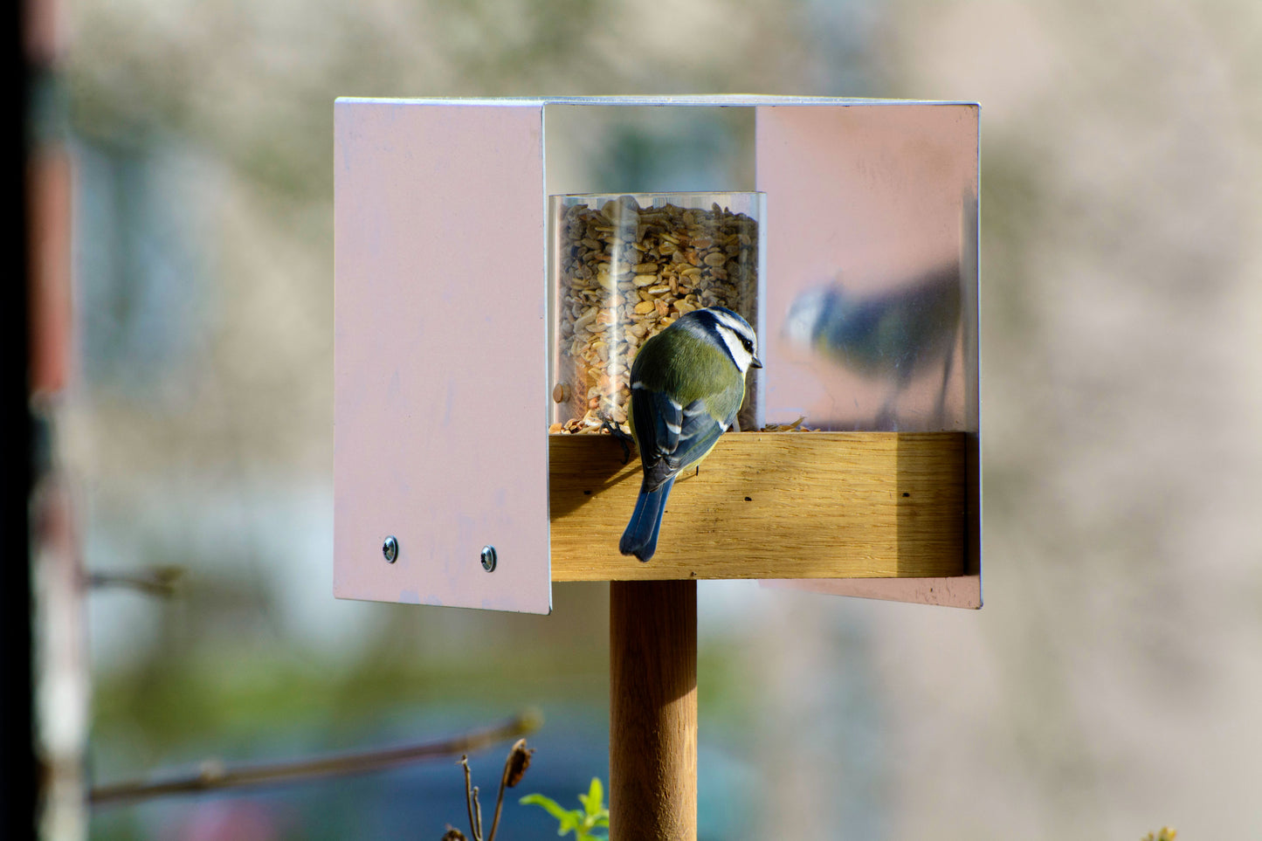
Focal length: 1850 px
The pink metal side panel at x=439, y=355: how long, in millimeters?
197 mm
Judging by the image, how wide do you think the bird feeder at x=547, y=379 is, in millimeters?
262 mm
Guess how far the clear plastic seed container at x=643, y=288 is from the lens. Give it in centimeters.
80.6 cm
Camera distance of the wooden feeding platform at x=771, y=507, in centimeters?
73.8 cm
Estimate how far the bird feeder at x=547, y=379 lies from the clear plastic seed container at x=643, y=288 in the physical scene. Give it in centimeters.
10.4 cm
